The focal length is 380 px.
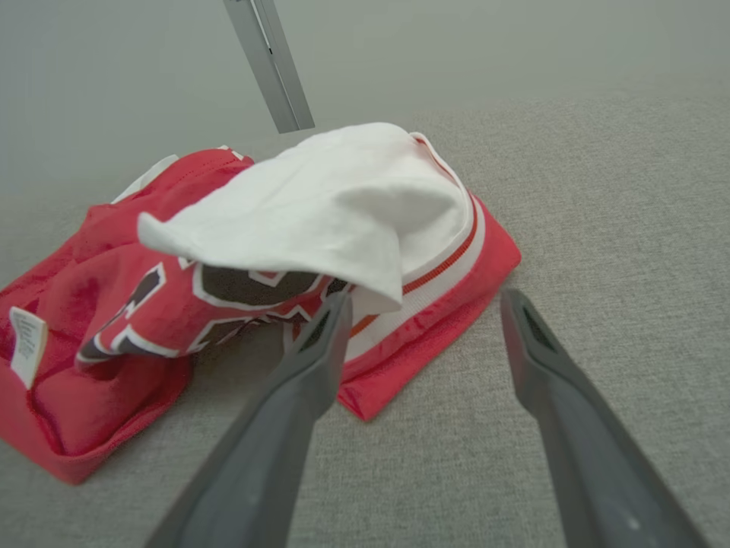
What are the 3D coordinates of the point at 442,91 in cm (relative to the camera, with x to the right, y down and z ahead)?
(13.7, -32.4, 65.2)

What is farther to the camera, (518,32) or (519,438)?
(518,32)

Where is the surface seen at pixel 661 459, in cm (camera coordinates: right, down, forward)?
(10.0, 6.3, 11.4)

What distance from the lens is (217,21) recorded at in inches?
24.60

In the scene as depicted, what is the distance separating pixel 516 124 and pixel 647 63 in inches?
20.14

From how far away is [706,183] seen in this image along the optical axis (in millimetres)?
192

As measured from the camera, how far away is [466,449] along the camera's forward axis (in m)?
0.132

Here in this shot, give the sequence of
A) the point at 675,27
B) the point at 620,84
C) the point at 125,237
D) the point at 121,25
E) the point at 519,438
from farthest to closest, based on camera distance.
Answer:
the point at 121,25
the point at 675,27
the point at 620,84
the point at 125,237
the point at 519,438

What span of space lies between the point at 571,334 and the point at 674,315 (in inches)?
1.80

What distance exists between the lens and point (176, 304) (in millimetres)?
123

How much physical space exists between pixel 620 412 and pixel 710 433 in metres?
0.030

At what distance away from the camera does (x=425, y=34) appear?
596 millimetres

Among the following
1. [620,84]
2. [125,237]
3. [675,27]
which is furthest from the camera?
[675,27]

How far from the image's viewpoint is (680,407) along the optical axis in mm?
122

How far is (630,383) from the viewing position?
132mm

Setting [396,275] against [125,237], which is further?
[125,237]

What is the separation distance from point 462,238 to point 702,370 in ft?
0.346

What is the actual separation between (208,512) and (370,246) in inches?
3.37

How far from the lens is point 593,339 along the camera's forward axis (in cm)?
14.6

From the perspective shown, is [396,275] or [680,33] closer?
[396,275]

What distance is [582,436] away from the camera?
0.208 feet

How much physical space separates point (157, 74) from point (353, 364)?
0.755 meters

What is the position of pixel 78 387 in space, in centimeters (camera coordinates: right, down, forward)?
(-11.6, 4.6, 16.3)
